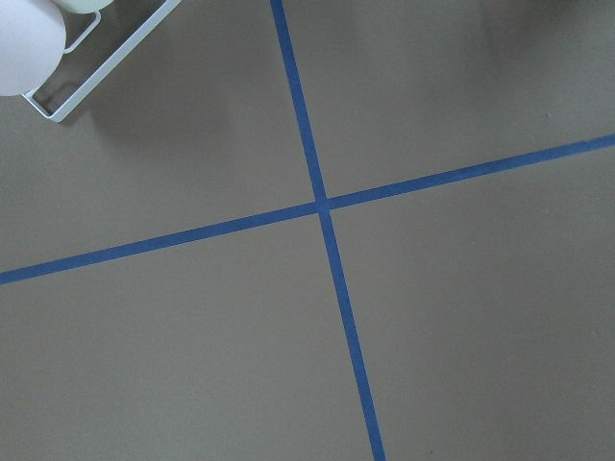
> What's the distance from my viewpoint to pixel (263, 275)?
15.0 in
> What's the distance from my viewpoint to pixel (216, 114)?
15.0 in
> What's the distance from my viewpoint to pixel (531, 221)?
15.0 in
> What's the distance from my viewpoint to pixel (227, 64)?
14.9 in
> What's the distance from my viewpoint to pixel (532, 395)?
15.1 in
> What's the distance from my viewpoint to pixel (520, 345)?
15.1 in
